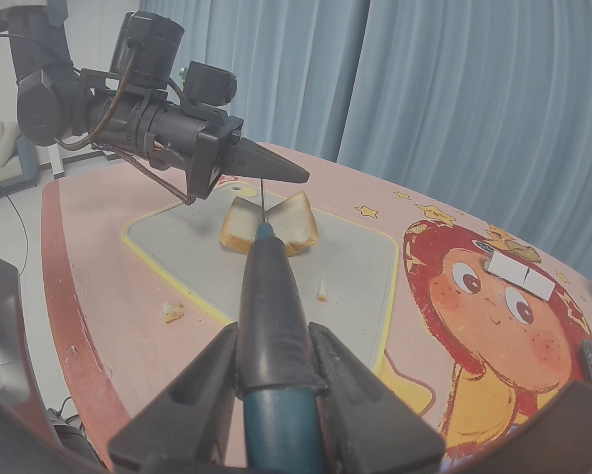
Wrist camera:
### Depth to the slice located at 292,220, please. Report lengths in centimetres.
About 20.5 centimetres

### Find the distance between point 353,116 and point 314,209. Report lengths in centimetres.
About 78.2 centimetres

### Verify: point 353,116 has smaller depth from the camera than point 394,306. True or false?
False

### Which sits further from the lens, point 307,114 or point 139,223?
Point 307,114

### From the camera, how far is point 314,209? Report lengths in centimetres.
About 29.6 centimetres

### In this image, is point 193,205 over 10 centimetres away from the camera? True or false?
True

